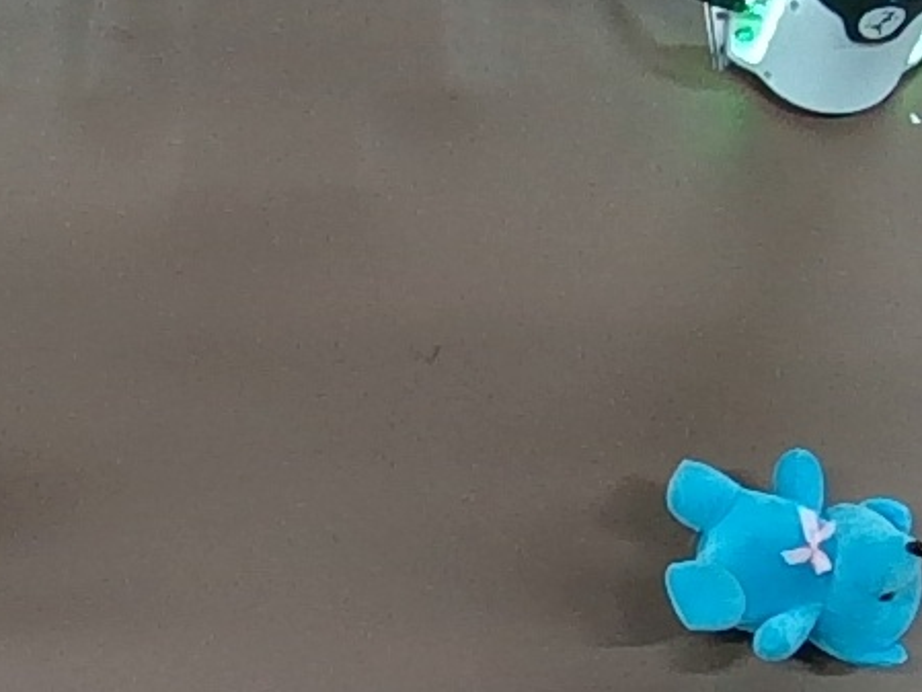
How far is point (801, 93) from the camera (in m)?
1.265
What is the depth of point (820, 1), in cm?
119.4
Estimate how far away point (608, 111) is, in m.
1.282
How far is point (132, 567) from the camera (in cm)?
113.0
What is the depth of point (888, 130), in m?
1.262
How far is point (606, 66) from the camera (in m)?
1.301
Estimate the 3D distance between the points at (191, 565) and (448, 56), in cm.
56.3
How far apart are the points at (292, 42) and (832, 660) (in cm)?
74.8
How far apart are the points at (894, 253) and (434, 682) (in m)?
0.586
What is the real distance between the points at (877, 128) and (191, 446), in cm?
71.0
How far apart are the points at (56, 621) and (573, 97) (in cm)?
69.8
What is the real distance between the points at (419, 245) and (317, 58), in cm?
22.1
